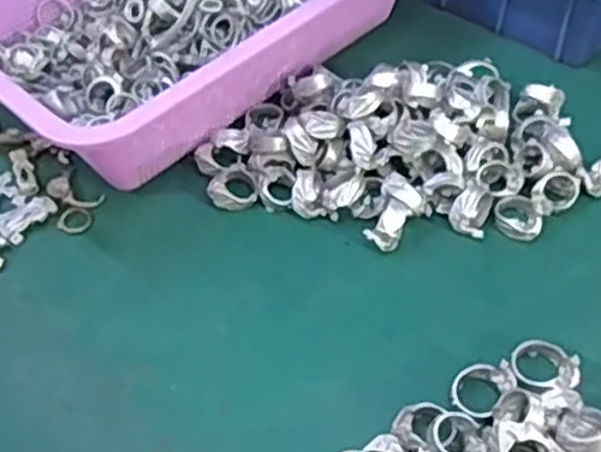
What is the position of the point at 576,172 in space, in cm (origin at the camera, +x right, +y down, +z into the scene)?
(16.0, -3.1, 45.6)

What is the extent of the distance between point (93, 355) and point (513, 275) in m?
0.231

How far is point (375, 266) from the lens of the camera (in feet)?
1.446

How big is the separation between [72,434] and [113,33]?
27.0cm

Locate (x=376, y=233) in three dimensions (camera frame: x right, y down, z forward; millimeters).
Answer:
(43, 4, 439)

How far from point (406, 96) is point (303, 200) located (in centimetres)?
9.3

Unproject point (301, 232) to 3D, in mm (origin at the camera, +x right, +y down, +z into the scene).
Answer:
(0, 4, 459)

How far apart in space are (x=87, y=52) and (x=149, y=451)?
0.926ft

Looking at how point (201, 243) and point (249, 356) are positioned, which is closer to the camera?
point (249, 356)

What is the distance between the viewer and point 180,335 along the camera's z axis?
41.8cm

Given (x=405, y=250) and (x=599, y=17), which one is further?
(x=599, y=17)

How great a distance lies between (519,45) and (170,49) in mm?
243

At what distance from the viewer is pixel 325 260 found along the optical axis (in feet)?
1.464

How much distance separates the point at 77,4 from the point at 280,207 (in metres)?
0.232

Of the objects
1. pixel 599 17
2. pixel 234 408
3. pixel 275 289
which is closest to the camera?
pixel 234 408

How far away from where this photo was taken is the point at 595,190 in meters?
0.457

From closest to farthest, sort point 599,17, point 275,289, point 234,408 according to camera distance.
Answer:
1. point 234,408
2. point 275,289
3. point 599,17

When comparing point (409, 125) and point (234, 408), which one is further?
point (409, 125)

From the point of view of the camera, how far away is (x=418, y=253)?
1.455ft

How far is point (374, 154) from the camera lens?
1.519 feet

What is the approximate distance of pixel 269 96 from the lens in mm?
517

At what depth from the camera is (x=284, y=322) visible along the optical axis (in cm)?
42.1

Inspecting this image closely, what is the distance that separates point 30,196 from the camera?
477mm
